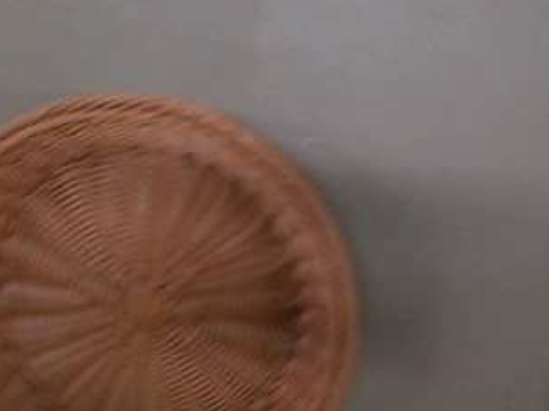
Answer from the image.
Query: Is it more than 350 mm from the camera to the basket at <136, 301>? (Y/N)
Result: Y
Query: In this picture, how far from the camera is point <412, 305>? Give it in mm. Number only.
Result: 499
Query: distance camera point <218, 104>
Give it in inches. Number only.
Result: 19.1
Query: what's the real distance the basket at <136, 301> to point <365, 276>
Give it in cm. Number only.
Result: 16.3
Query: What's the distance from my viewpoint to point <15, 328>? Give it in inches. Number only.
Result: 20.1
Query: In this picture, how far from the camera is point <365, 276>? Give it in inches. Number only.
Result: 19.6
